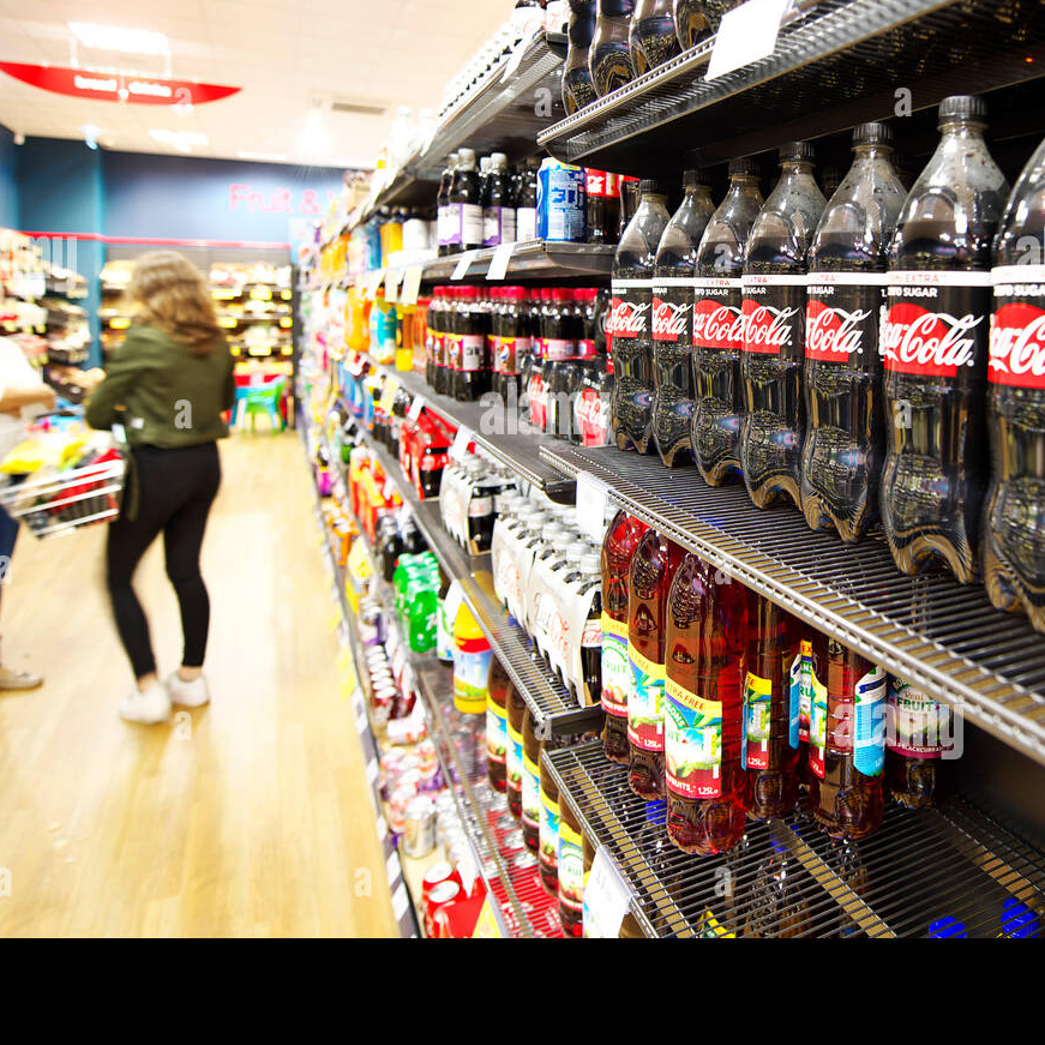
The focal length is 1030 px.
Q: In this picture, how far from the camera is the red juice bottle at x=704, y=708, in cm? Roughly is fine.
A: 111cm
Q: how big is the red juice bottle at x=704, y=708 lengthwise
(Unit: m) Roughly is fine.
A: 0.32m
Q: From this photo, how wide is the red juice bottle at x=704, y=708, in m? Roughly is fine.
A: 0.09m
